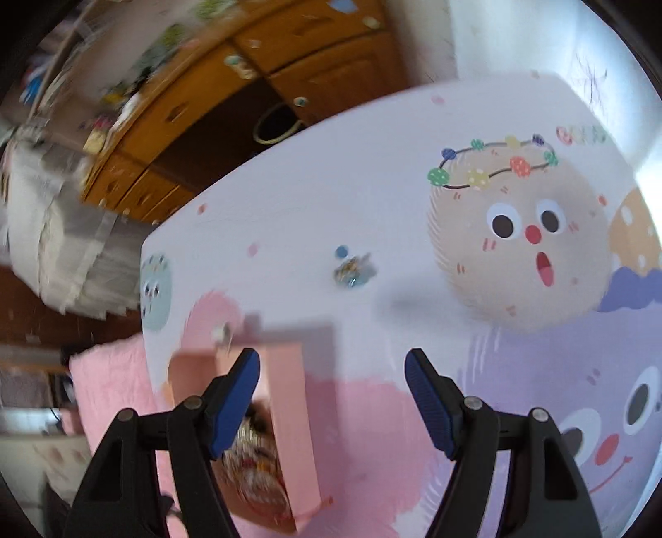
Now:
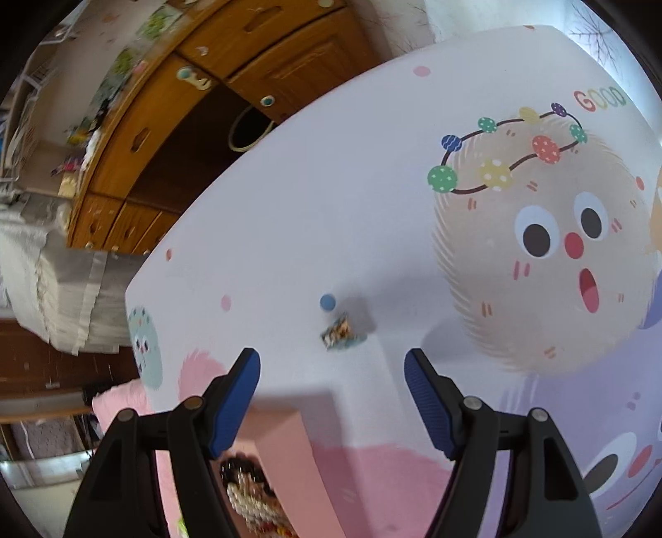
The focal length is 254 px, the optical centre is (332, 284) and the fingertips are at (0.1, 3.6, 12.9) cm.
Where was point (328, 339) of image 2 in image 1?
[340, 274]
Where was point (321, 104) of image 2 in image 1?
[355, 113]
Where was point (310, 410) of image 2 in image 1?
[311, 342]
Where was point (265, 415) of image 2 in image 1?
[269, 347]
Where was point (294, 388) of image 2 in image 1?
[300, 321]
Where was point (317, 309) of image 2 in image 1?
[331, 257]
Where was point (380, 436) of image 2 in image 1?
[369, 370]
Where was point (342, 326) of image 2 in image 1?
[351, 265]
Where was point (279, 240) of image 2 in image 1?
[309, 204]
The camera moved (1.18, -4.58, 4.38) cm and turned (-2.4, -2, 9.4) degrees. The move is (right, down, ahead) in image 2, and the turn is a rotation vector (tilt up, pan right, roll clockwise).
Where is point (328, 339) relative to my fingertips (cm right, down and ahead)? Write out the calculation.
In image 1: (340, 274)
Lens distortion: small
Without the rotation = (340, 274) rotated by (2.4, 2, -9.4) degrees = (346, 261)
Disparity in y = 261 - 339 = -78 px
Pixels from centre = 261 - 284 = -23 px
Depth = (focal length * move down - pixels from centre * move ahead) / disparity = (254 * (-4.58) - (-23) * 4.38) / (-78) = (-1163.32 - (-100.74)) / (-78) = -1062.58 / (-78) = 13.6 cm
Right of the camera = (x - centre x) * depth / focal length = (328 - 332) * 13.6 / 254 = -0.2 cm
Down from the camera = (y - centre y) * depth / focal length = (339 - 284) * 13.6 / 254 = 2.9 cm
From the fingertips = (right, down, depth) - fingertips = (-0.2, 2.9, 13.6) - (0.1, 3.6, 12.9) = (-0.3, -0.7, 0.7) cm
Between the fingers? maybe
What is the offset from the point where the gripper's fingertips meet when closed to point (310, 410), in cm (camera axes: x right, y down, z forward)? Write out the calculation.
In image 1: (311, 342)
Lens distortion: too large to triangulate
Estimated depth: about 15.6 cm
Right of the camera: about -1.5 cm
Down from the camera: about 8.5 cm
From the fingertips = (right, down, depth) - fingertips = (-1.5, 8.5, 15.6) - (0.1, 3.6, 12.9) = (-1.6, 4.9, 2.7) cm
Between the fingers? no
